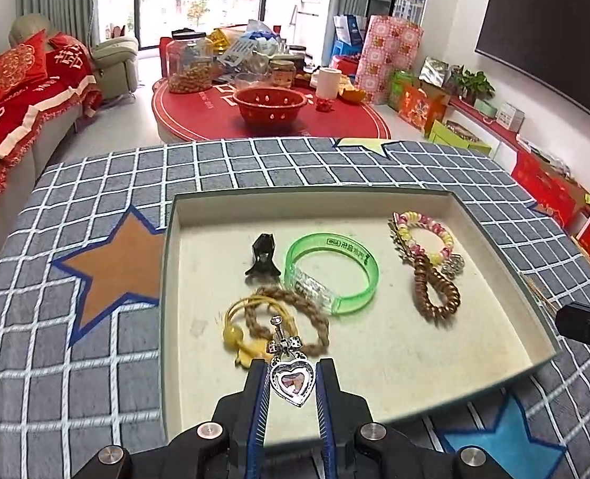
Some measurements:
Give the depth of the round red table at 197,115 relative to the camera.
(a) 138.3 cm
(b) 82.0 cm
(b) 82.0 cm
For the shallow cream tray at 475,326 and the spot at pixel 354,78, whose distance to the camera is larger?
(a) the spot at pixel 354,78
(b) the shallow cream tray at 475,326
(a) the spot at pixel 354,78
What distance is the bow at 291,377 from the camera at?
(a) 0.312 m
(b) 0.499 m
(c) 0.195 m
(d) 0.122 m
(d) 0.122 m
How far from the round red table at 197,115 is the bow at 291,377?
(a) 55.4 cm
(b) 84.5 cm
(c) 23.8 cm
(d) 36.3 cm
(b) 84.5 cm
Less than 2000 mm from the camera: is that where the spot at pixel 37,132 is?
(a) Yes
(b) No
(a) Yes
